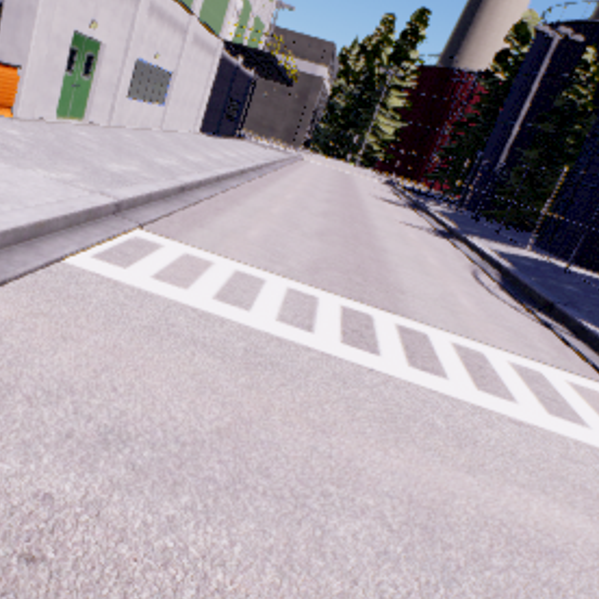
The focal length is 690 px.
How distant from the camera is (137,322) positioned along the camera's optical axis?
18.9ft

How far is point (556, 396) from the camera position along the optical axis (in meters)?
8.30

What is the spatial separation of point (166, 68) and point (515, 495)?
29.2 metres

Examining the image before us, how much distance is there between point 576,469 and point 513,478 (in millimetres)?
963

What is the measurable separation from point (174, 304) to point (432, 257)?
12.2 metres

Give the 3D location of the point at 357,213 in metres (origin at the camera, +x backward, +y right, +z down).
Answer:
(-23.36, 1.58, -2.61)

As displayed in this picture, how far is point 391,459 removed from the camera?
16.0ft

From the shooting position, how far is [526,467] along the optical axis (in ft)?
18.6

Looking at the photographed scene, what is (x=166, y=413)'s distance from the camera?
4256 mm

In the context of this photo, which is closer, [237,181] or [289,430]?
[289,430]

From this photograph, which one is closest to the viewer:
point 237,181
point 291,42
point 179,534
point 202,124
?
point 179,534

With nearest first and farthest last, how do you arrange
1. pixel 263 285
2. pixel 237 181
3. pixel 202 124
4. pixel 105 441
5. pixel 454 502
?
1. pixel 105 441
2. pixel 454 502
3. pixel 263 285
4. pixel 237 181
5. pixel 202 124

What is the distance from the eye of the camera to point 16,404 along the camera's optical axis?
364 centimetres

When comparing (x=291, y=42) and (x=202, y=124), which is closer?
(x=202, y=124)

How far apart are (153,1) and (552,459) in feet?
81.0

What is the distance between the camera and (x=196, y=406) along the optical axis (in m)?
4.52

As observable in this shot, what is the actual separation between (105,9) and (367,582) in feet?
72.3

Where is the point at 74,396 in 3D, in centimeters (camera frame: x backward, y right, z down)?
(-402, -137, 59)

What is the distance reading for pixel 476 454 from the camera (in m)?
5.56

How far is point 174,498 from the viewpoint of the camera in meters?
3.36

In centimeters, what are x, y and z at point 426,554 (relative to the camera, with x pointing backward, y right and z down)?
(-378, 64, 137)

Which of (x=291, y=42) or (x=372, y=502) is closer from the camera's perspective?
(x=372, y=502)

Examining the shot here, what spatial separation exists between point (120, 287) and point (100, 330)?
1379 mm
